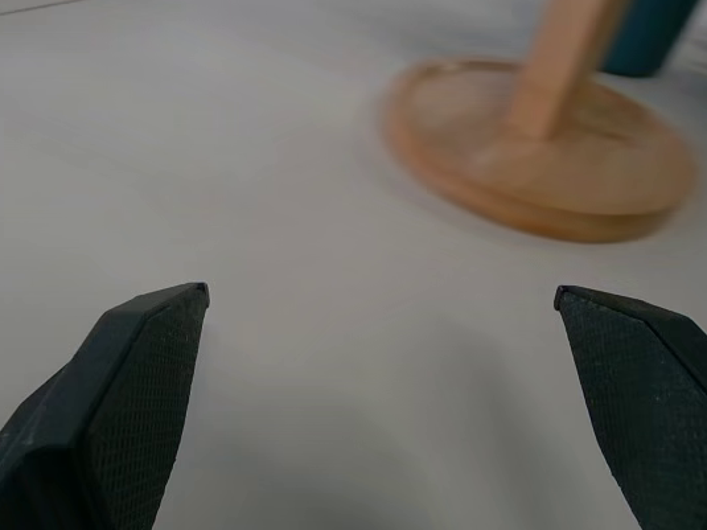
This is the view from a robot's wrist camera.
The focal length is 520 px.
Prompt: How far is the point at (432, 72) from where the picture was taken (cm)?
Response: ~24.2 centimeters

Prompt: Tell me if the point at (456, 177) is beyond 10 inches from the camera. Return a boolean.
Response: False

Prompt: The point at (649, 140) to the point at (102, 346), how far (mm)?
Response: ~237 millimeters

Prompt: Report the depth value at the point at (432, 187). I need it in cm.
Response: ~19.9 centimeters

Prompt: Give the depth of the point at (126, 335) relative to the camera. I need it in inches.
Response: ~2.8 inches

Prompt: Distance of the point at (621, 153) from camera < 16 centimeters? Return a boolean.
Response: False

